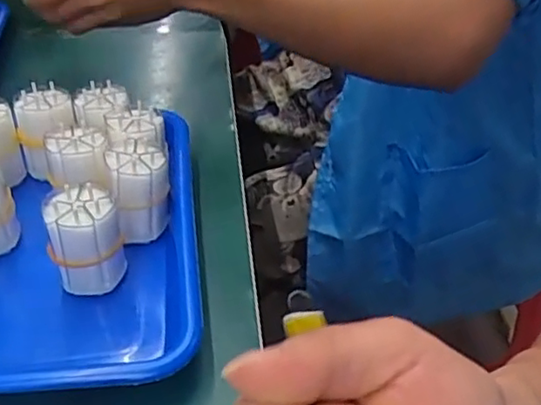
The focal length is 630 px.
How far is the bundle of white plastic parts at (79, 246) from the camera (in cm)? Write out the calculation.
Edge pixels: (71, 186), (94, 296)
Real size ≈ 6.4 cm
Size in the image = √((94 − 71)² + (296 − 186)²) = 112 px
Distance = focal length × real size / size in the image = 630 × 6.4 / 112 = 36.0 cm
